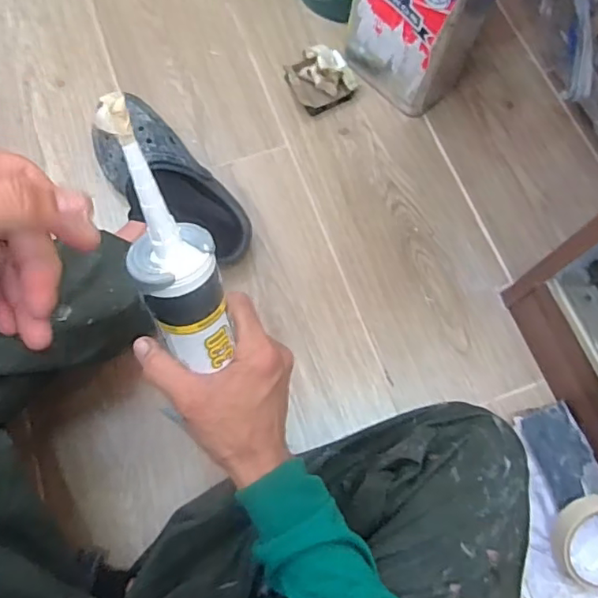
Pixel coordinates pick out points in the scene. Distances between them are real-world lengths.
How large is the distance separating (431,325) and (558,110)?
37.9 centimetres

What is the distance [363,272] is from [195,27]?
0.47m

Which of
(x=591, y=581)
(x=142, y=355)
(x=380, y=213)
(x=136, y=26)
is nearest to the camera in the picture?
(x=142, y=355)

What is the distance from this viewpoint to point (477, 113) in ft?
2.53

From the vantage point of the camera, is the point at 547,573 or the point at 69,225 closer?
the point at 69,225

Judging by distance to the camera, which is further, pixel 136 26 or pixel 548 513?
pixel 136 26

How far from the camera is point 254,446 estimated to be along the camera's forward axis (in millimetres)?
375

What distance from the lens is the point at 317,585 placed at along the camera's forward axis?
0.36 m

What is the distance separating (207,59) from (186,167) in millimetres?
277

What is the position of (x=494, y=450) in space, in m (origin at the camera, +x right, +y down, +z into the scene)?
(0.179, 0.137, 0.521)

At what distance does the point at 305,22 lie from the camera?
800 millimetres

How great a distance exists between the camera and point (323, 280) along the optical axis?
69.8cm

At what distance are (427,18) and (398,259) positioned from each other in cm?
28.8

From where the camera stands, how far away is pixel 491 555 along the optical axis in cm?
49.0

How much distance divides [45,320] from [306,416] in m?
0.44

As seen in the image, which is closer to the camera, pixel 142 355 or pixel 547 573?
pixel 142 355

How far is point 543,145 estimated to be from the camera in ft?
2.54

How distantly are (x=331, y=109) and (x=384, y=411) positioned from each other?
419 mm

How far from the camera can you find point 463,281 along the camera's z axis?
2.326 ft

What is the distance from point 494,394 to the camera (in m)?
0.67

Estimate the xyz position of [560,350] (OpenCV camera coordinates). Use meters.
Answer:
(0.290, 0.055, 0.628)

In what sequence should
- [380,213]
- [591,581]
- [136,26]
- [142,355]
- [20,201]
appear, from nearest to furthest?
[20,201]
[142,355]
[591,581]
[380,213]
[136,26]

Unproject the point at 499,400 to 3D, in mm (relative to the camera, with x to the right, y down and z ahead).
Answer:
(237, 117, 669)
